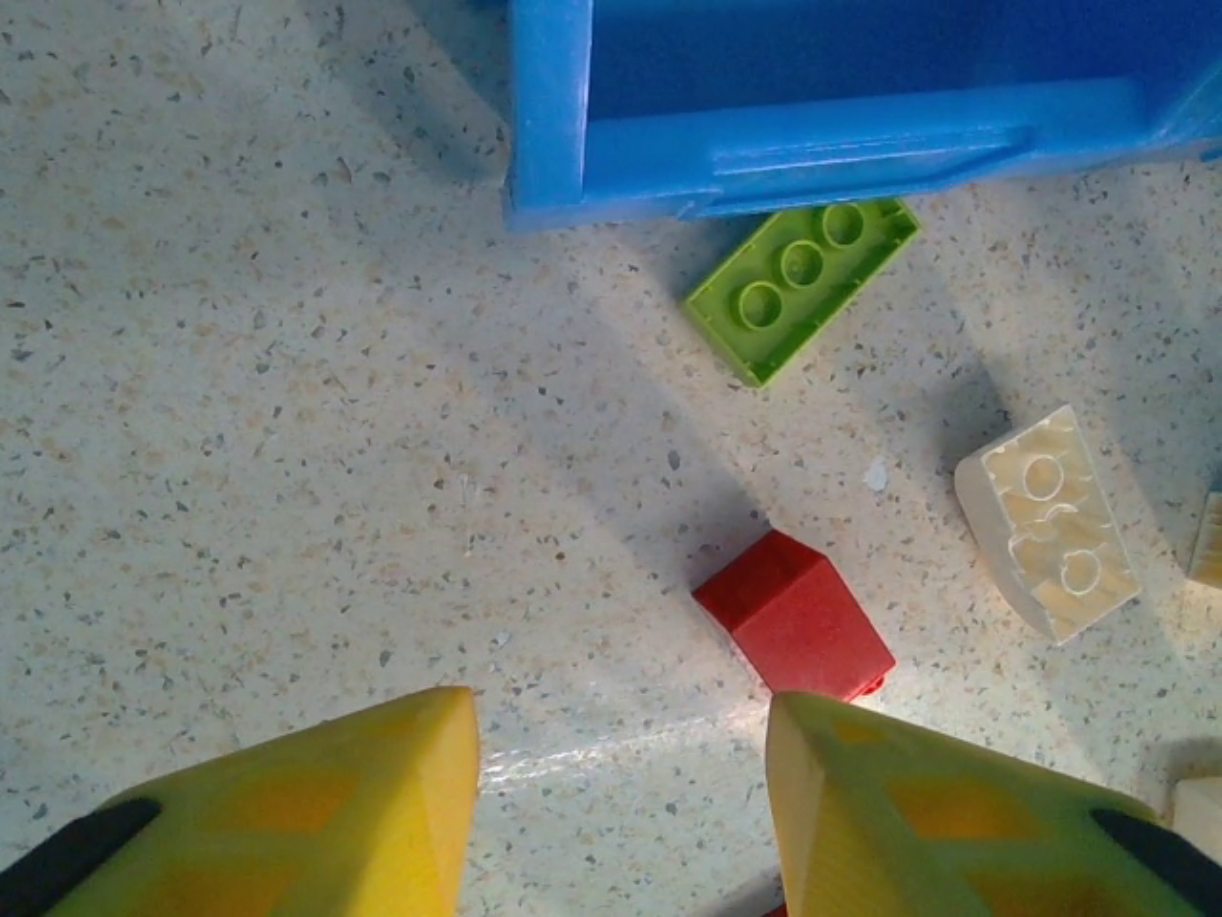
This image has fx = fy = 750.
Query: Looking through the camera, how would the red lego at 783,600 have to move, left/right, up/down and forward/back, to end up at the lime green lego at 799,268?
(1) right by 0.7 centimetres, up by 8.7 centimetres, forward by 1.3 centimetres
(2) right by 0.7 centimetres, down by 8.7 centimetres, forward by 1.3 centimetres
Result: 1
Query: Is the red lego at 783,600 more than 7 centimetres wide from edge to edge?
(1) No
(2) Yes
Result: 1
